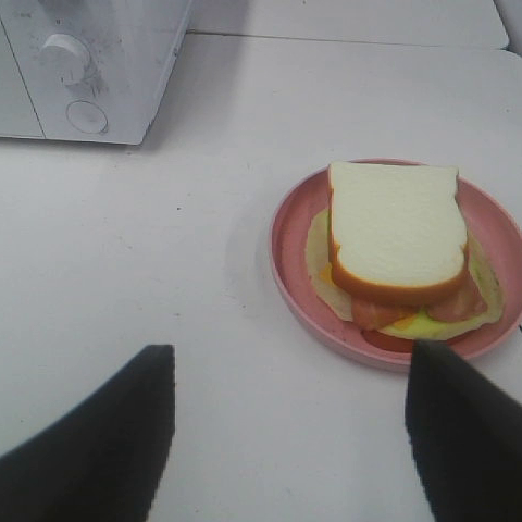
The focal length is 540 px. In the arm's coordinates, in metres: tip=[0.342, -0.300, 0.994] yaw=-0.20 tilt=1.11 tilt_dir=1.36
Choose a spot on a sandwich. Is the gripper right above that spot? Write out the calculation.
Sandwich: pixel (397, 234)
Spot straight below the gripper: below the picture
Offset right in the picture ≈ 0.090 m
Offset up in the picture ≈ 0.218 m
Picture right, in the arm's axes = (cos(yaw), sin(yaw)) = (cos(-0.20), sin(-0.20)) = (0.980, -0.199)
Picture up, in the arm's axes = (-sin(yaw), cos(yaw)) = (0.199, 0.980)
Move = offset right × picture right + offset up × picture up = 0.090 × (0.980, -0.199) + 0.218 × (0.199, 0.980) = (0.132, 0.196) m
Target = tip + move = (0.342, -0.300) + (0.132, 0.196) = (0.474, -0.104) m
Distance to move = √(0.132² + 0.196²) = 0.236 m
Lined up (within 0.02 m)? 0.236 ≥ 0.02, so no
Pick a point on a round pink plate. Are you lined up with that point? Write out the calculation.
Round pink plate: pixel (293, 234)
Spot straight below the gripper: below the picture
Offset right in the picture ≈ 0.016 m
Offset up in the picture ≈ 0.250 m
Picture right, in the arm's axes = (cos(yaw), sin(yaw)) = (cos(-0.20), sin(-0.20)) = (0.980, -0.199)
Picture up, in the arm's axes = (-sin(yaw), cos(yaw)) = (0.199, 0.980)
Move = offset right × picture right + offset up × picture up = 0.016 × (0.980, -0.199) + 0.250 × (0.199, 0.980) = (0.065, 0.242) m
Target = tip + move = (0.342, -0.300) + (0.065, 0.242) = (0.407, -0.058) m
Distance to move = √(0.065² + 0.242²) = 0.251 m
Lined up (within 0.02 m)? 0.251 ≥ 0.02, so no
